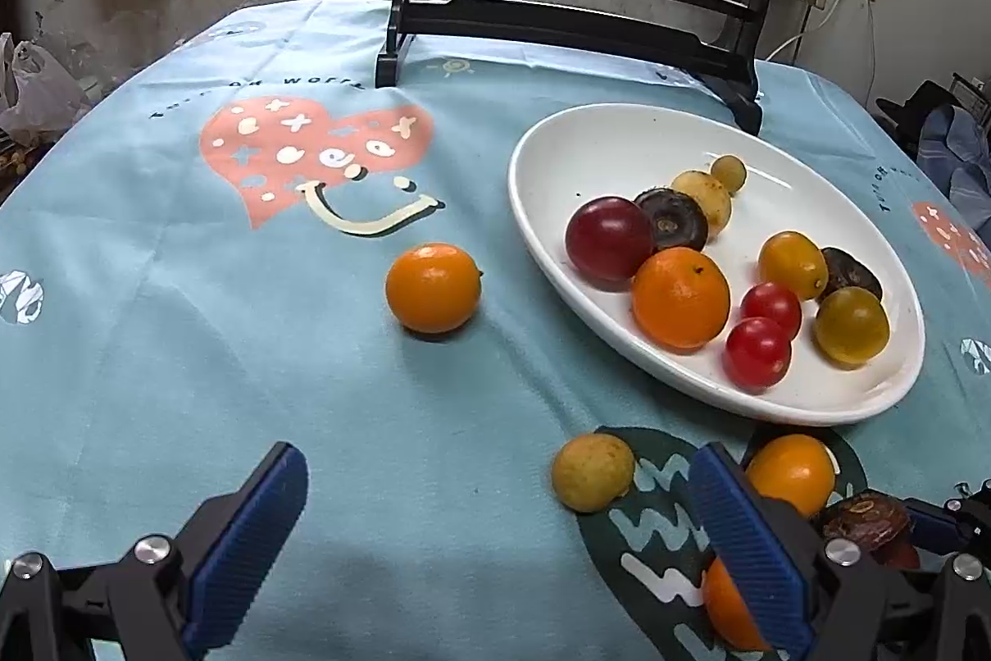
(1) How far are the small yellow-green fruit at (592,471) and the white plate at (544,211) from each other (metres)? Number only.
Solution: 0.144
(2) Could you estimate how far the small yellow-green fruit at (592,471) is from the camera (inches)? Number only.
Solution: 6.2
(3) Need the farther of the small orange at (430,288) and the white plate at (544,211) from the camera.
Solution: white plate
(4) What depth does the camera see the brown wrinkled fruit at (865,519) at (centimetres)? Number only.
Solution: 14.0
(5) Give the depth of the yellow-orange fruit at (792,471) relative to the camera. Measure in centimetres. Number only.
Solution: 15.3
